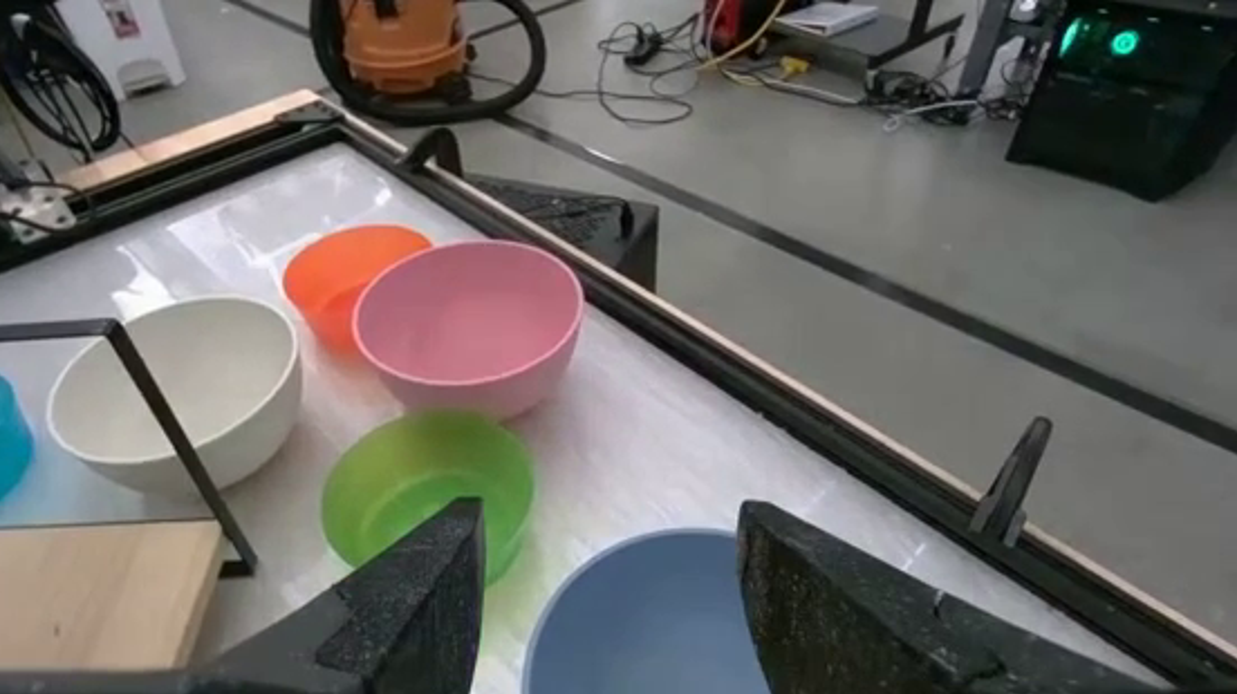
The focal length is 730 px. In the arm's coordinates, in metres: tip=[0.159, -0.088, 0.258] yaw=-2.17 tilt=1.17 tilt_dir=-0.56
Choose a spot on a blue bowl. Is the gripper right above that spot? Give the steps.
Blue bowl: at (662, 674)
Spot straight below the gripper: below the picture
Offset right in the picture ≈ 0.020 m
Offset up in the picture ≈ 0.096 m
Picture right, in the arm's axes = (cos(yaw), sin(yaw)) = (cos(-2.17), sin(-2.17)) = (-0.564, -0.826)
Picture up, in the arm's axes = (-sin(yaw), cos(yaw)) = (0.826, -0.564)
Move = offset right · picture right + offset up · picture up = 0.020 · (-0.564, -0.826) + 0.096 · (0.826, -0.564) = (0.068, -0.071) m
Goal = tip + move = (0.159, -0.088) + (0.068, -0.071) = (0.227, -0.159) m
Length of the move = √(0.068² + (-0.071)²) = 0.098 m
Lined up (within 0.02 m)? 0.098 ≥ 0.02, so no
